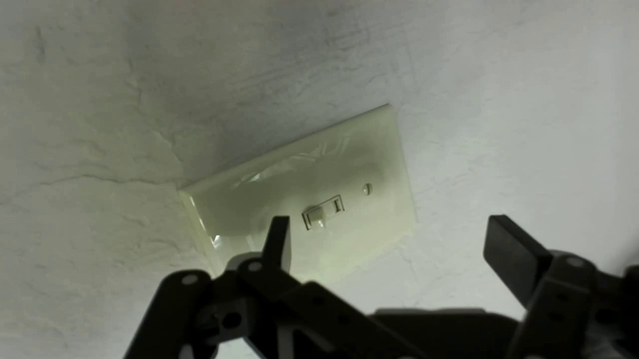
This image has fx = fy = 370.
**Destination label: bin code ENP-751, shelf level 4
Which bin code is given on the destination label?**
ENP-751

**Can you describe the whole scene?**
A cream-coloured light switch plate is fixed to a pale, cracked wall and appears tilted in the view. A black two-fingered gripper comes in from the bottom edge, with its fingers spread apart.

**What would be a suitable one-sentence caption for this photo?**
A black gripper reaches toward a plate mounted on a pale wall.

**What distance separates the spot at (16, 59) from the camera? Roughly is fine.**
128 mm.

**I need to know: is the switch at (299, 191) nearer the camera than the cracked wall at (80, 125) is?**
No.

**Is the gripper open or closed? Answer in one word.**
Open

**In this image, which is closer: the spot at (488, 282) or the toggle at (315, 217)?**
The toggle at (315, 217).

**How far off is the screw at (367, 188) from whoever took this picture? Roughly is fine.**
211 mm.

